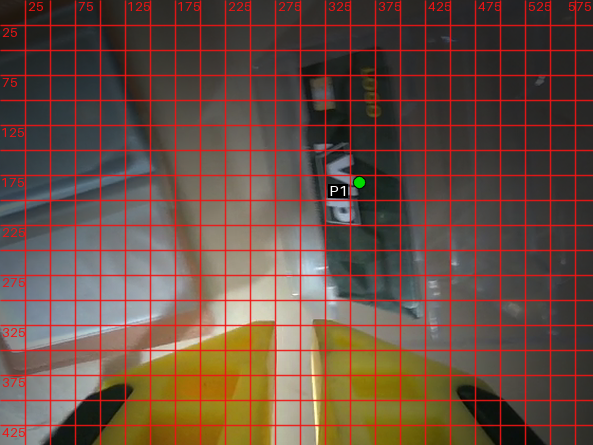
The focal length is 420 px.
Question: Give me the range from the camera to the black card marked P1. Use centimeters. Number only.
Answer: 14.1

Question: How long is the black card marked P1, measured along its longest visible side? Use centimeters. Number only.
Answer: 8.8

